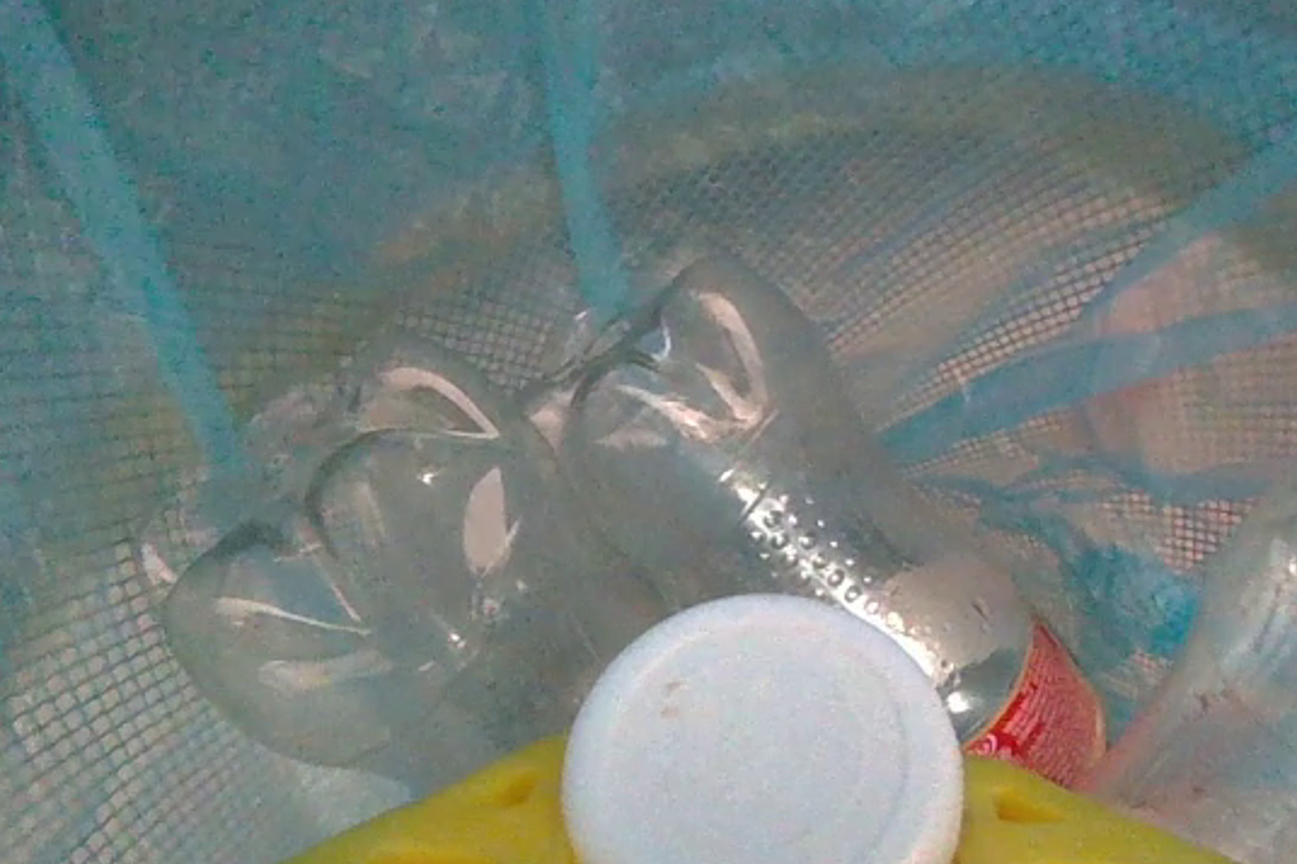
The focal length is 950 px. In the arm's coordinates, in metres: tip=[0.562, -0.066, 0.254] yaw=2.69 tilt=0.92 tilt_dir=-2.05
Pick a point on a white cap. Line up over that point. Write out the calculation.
White cap: pixel (765, 790)
Where the gripper would land: (770, 814)
Gap right in the image ~ -0.002 m
Gap up in the image ~ -0.001 m
Image right, in the arm's axes = (cos(yaw), sin(yaw)) = (cos(2.69), sin(2.69)) = (-0.900, 0.436)
Image up, in the arm's axes = (-sin(yaw), cos(yaw)) = (-0.436, -0.900)
Move = gap right * image right + gap up * image up = -0.002 * (-0.900, 0.436) + (-0.001) * (-0.436, -0.900) = (0.002, 0.000) m
Goal = tip + move = (0.562, -0.066) + (0.002, 0.000) = (0.564, -0.066) m
Distance to move = sqrt(0.002**2 + 0.000**2) = 0.002 m
Lined up already (within 0.02 m)? 0.002 < 0.02, so yes
